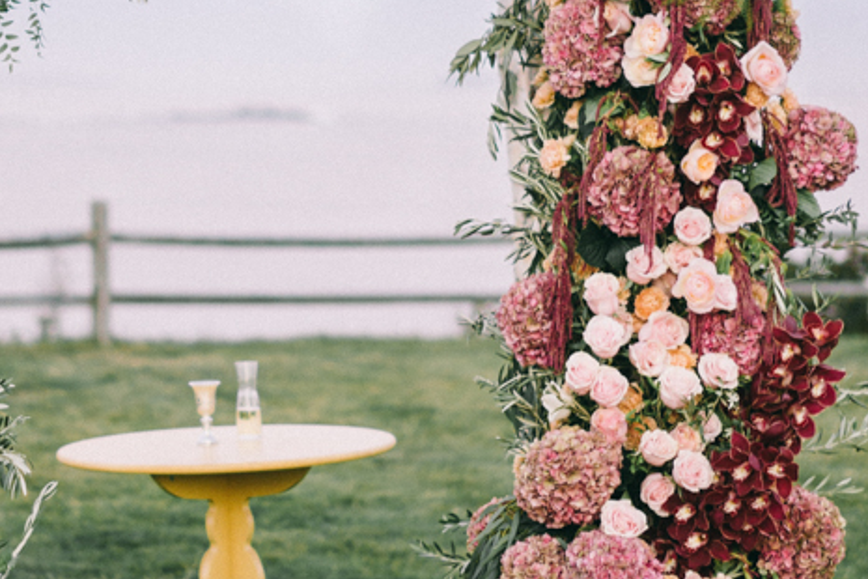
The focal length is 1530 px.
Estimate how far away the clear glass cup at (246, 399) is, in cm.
406.6
